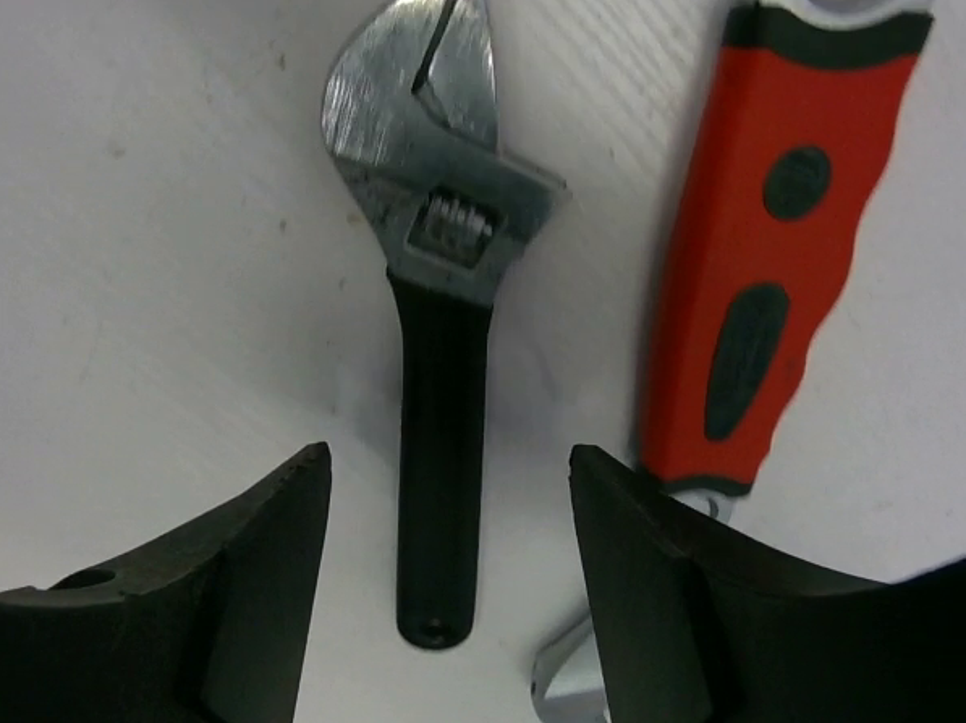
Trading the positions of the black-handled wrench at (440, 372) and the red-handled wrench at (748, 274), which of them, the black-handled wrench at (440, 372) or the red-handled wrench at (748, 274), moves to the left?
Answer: the red-handled wrench
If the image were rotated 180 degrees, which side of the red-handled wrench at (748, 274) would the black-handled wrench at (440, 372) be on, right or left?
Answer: right
